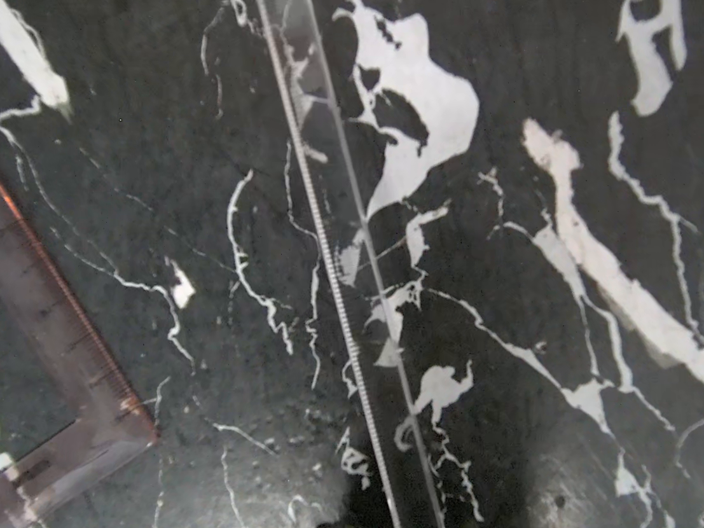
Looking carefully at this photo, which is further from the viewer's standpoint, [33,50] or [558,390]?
[33,50]

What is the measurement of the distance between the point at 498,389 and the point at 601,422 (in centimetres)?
2.5

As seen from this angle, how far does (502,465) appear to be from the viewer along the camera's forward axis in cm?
9.6

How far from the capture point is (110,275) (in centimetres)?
11.3

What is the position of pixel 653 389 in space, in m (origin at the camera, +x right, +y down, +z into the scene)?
(0.070, 0.027, 0.089)

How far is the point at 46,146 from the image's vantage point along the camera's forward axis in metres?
0.116

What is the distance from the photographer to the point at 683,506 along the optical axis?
8.8 cm

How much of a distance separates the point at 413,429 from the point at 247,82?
86mm

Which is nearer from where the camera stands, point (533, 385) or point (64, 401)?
point (533, 385)

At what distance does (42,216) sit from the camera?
0.381 ft

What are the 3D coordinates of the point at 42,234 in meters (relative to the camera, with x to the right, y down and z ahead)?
(-0.074, -0.006, 0.116)

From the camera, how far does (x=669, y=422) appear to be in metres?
0.088

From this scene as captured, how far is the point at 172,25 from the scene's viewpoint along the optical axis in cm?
11.0

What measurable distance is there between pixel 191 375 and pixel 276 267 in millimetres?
33

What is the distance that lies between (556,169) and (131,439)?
0.120 metres

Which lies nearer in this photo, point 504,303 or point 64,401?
point 504,303

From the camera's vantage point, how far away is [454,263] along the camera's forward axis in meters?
0.098

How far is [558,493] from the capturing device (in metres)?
0.093

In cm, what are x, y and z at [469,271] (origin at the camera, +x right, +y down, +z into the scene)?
(2.8, 0.2, 9.7)
